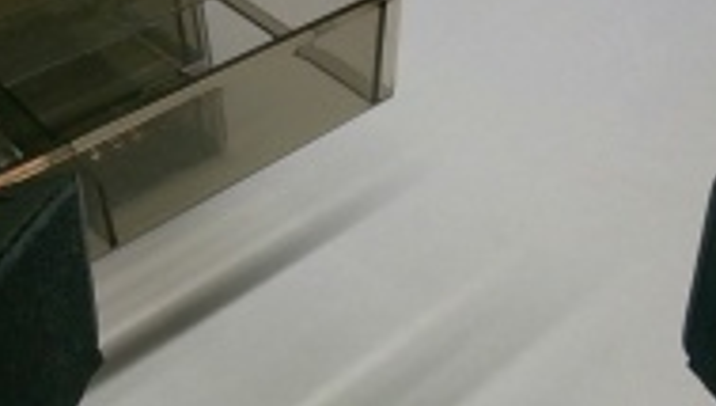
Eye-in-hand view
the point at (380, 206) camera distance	0.275 metres
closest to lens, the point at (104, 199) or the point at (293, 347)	the point at (104, 199)
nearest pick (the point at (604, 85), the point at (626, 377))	the point at (626, 377)
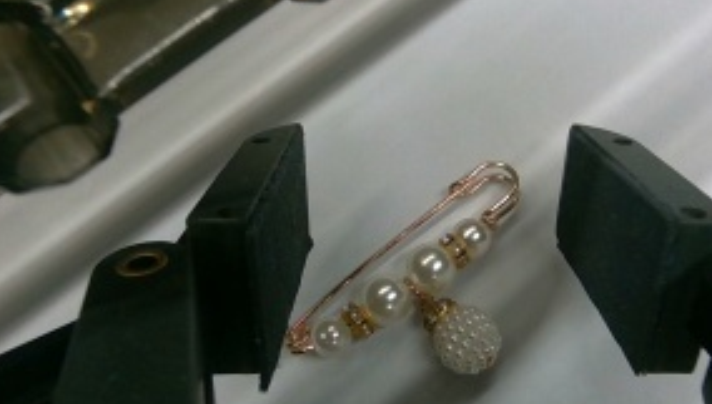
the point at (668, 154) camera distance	0.113 metres
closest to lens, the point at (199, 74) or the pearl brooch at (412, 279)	the pearl brooch at (412, 279)
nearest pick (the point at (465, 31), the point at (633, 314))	the point at (633, 314)
